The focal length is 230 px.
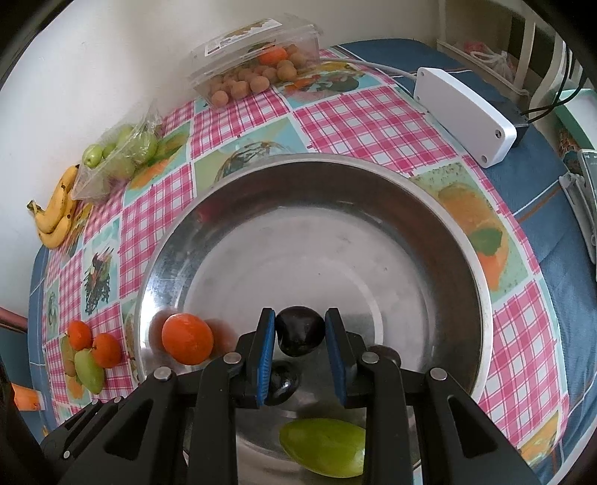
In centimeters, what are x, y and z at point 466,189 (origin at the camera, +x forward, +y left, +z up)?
(14.0, -13.5, 5.3)

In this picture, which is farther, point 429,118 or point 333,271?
point 429,118

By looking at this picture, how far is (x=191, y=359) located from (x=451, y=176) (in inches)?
9.18

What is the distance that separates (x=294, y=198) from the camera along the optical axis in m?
0.160

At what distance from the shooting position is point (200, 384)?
0.060 meters

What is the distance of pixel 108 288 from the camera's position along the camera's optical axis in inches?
7.83

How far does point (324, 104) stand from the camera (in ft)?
0.661

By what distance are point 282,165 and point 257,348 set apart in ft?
0.380

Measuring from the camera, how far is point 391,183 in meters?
0.123

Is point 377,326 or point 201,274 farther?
point 201,274

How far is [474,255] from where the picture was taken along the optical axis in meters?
0.096

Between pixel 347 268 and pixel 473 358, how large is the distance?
9.6 centimetres

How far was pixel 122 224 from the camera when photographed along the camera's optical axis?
224 millimetres

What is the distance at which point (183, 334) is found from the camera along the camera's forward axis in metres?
0.123

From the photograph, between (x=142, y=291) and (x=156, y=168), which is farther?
(x=156, y=168)

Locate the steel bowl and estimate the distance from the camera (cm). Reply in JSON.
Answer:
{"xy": [440, 209], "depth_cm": 10.9}

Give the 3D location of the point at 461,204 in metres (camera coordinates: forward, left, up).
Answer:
(0.138, -0.125, 0.040)

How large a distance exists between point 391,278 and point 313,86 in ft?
0.771
